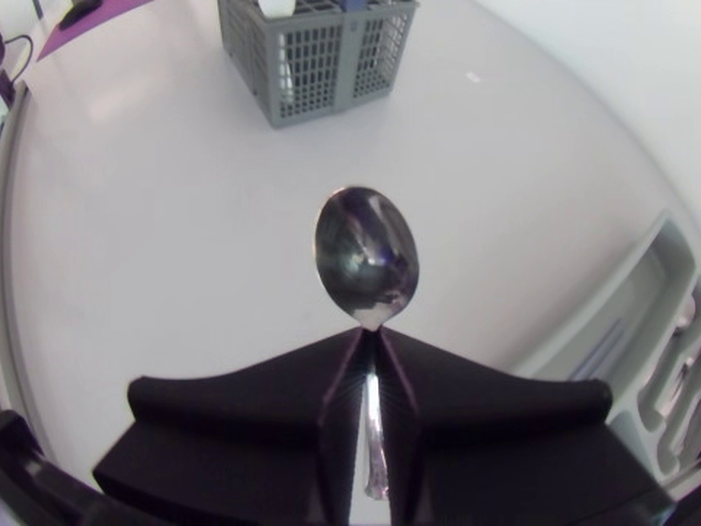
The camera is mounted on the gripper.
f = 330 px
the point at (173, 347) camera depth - 8.5 inches
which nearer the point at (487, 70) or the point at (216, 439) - The point at (216, 439)
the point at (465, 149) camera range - 12.5 inches
